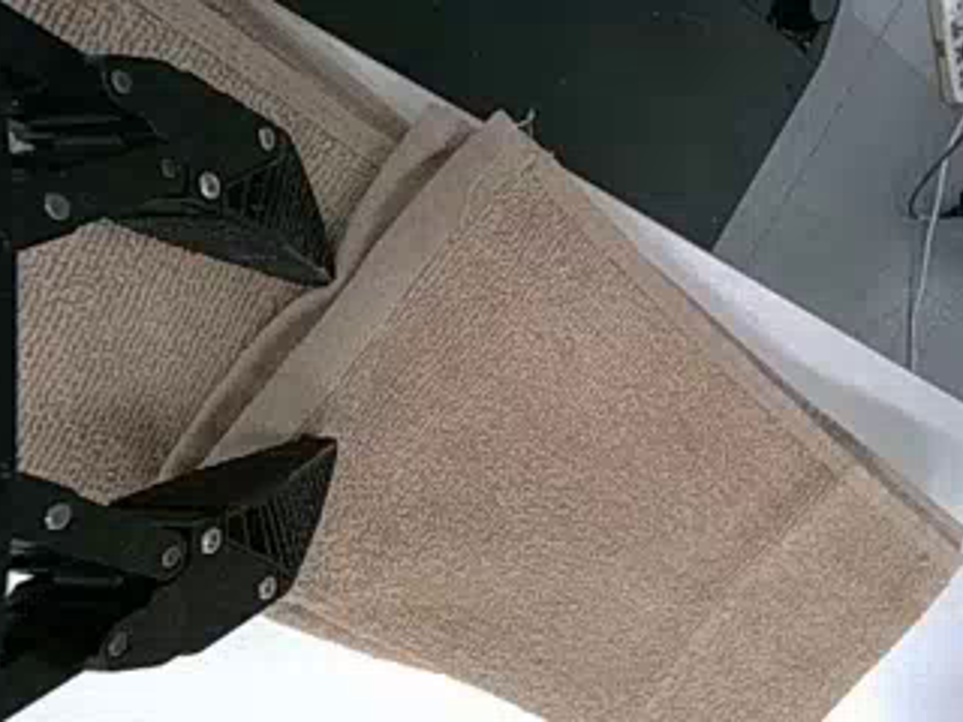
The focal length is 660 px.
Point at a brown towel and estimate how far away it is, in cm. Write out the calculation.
Location: (618, 543)
Edges: (433, 666), (727, 340)
Span in the image = √((727 − 433)² + (666 − 340)²) = 439 px
Actual span ≈ 16.2 cm
Distance from the camera = focal length × actual span ÷ span in the image = 660 × 16.2 ÷ 439 = 24.4 cm
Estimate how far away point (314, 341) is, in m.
0.193
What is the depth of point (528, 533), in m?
0.242
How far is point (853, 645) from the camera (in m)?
0.312
